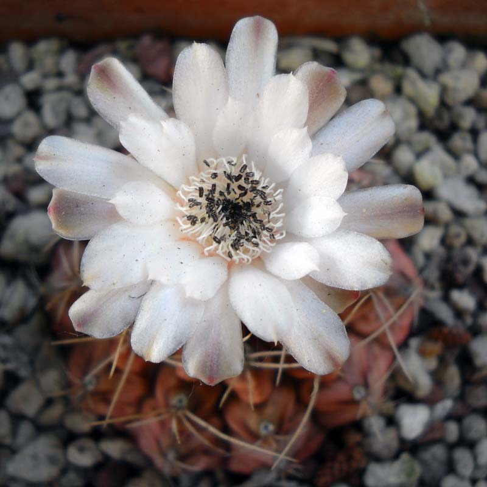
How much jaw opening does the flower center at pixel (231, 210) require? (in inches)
0.7
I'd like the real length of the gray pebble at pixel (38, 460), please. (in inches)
0.5
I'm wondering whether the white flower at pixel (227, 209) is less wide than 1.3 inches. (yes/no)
no
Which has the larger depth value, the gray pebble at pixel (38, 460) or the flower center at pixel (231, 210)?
gray pebble
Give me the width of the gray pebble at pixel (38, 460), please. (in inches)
0.3
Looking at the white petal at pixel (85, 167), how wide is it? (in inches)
0.3
